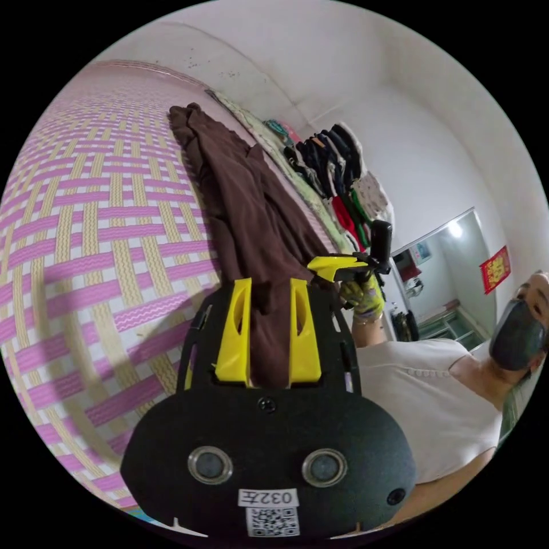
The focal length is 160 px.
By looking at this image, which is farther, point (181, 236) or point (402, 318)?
point (402, 318)

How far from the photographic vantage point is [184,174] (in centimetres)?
19.2

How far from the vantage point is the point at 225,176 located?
0.644ft

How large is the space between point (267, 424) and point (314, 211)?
0.83 m

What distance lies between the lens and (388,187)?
1528mm

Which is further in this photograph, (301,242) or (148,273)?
(301,242)

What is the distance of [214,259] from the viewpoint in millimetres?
178

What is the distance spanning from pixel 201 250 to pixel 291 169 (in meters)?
0.89

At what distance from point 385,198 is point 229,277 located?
2.802ft

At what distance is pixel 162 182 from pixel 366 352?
478mm

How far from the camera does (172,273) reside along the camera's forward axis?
5.19 inches

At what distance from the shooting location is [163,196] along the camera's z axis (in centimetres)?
15.1

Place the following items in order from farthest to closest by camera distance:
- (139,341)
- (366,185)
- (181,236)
(366,185) → (181,236) → (139,341)

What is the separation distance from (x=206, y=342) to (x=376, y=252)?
334 mm

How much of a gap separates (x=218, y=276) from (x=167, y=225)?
0.265 ft

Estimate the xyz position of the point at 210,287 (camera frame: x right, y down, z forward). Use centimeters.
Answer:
(-7.0, 0.7, 16.0)

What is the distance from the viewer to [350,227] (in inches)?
30.41

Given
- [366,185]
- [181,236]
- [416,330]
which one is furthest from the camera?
[416,330]

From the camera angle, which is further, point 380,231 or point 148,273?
point 380,231

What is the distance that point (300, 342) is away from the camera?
0.246 ft

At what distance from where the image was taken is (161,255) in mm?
129

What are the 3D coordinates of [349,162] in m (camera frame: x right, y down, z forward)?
(0.469, -0.764, 0.816)

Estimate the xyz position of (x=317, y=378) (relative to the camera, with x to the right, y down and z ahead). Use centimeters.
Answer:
(1.7, 4.2, 6.0)
